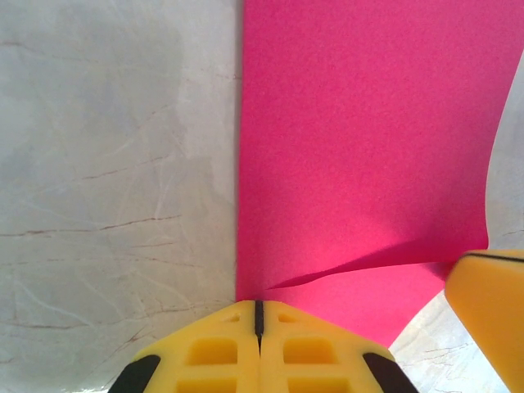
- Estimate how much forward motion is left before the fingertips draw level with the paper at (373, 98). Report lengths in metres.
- 0.022 metres
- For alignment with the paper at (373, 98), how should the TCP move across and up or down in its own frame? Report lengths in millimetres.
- Right: 31 millimetres and up: 58 millimetres
